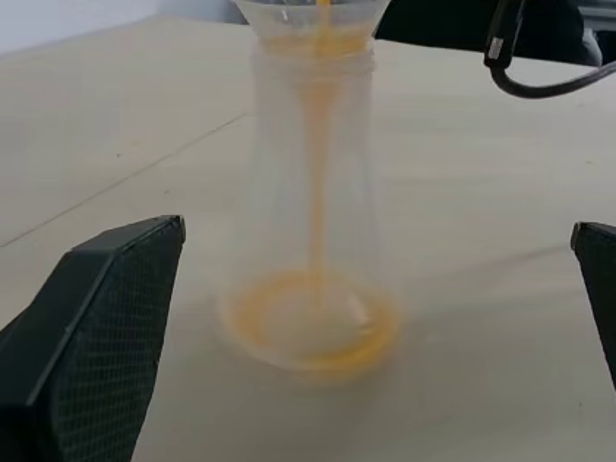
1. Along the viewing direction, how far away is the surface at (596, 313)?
It's roughly 9.4 cm from the lens.
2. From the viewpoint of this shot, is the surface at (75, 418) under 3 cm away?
no
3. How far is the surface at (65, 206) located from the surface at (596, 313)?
About 33.6 cm apart.
